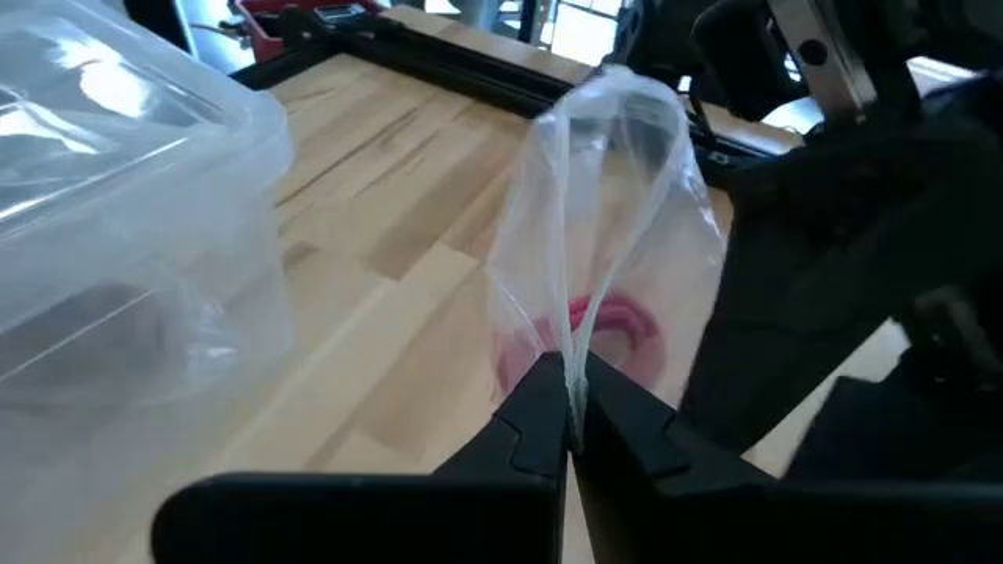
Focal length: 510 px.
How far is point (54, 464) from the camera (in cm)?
25.5
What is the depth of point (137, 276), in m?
0.207
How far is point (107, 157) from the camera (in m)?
0.190
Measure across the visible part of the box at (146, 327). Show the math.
True size ≈ 22.5 cm
Opposite edges: (146, 32), (146, 491)
Apparent size = 491 − 32 = 459 px
